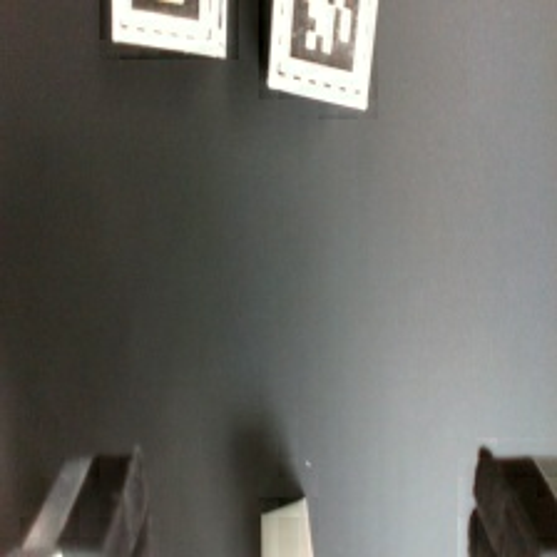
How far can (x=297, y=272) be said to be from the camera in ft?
0.533

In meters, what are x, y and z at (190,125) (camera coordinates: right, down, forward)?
(-0.036, -0.032, 0.152)

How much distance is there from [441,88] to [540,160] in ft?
0.152

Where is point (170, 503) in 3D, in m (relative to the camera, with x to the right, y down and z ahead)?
(-0.050, 0.057, 0.175)

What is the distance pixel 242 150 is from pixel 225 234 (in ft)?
0.067

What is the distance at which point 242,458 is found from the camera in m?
0.174

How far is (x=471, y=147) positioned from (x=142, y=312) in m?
0.138

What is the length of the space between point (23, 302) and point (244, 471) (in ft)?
0.324

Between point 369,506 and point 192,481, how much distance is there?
0.263ft

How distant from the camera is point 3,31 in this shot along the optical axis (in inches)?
5.63

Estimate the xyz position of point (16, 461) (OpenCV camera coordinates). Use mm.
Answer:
(-114, 45, 168)

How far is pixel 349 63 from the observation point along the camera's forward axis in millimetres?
122

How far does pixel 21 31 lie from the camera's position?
0.143 metres

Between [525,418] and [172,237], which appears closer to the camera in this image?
[172,237]

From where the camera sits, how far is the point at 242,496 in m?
0.177

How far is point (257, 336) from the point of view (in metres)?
0.166

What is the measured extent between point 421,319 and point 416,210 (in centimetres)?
2.7

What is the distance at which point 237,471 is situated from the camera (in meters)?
0.175

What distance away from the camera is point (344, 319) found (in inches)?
6.56
